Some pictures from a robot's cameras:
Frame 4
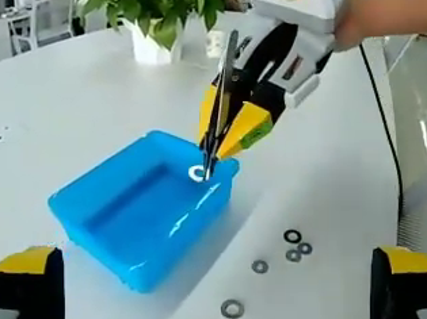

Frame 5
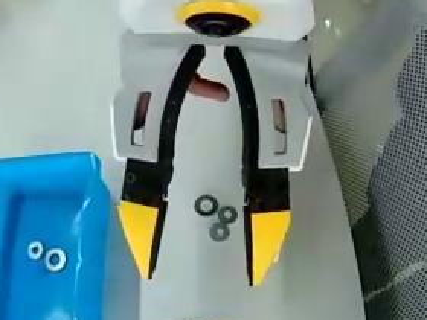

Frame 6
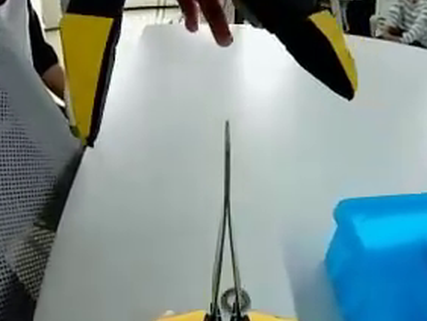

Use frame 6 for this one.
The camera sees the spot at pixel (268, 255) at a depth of 22.3 centimetres.
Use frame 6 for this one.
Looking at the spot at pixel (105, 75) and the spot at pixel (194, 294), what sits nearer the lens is the spot at pixel (105, 75).
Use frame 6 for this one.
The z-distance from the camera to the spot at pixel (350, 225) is 17.4 centimetres.
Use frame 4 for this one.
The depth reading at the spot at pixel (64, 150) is 38.8 centimetres.
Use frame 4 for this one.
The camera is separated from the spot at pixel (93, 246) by 21.1 centimetres.
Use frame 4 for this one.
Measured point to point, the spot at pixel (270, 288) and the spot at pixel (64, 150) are 33.7 centimetres apart.
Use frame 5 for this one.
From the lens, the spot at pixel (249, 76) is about 15.0 centimetres away.
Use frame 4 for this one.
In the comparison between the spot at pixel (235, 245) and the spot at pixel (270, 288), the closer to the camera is the spot at pixel (270, 288).
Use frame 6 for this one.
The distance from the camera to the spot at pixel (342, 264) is 18.1 centimetres.
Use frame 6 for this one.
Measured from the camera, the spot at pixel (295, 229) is 24.2 centimetres away.
